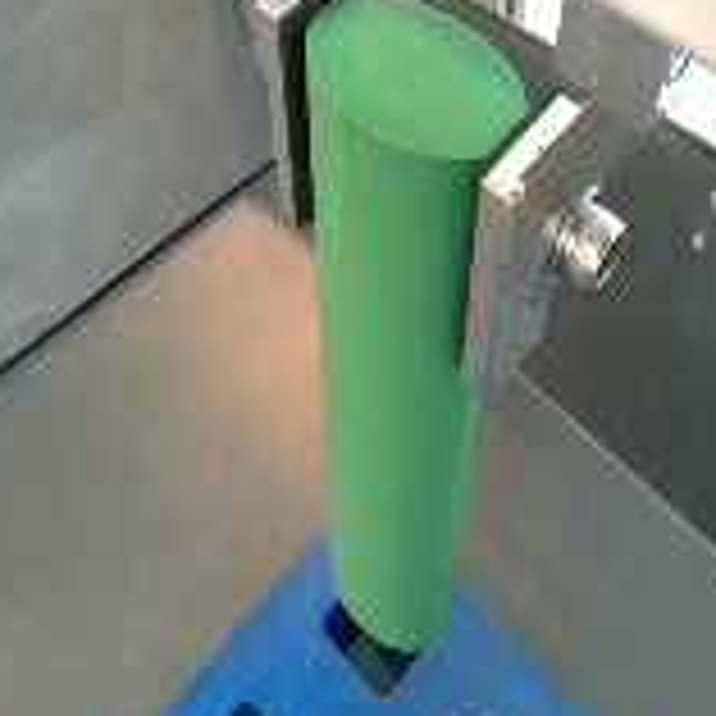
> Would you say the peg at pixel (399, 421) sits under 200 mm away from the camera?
Yes
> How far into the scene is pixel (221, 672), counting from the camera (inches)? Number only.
12.7
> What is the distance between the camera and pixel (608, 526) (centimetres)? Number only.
41.5
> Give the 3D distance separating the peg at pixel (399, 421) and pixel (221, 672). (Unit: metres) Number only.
0.209
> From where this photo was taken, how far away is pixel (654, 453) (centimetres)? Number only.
41.7
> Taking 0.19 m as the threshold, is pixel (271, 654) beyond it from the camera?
Yes
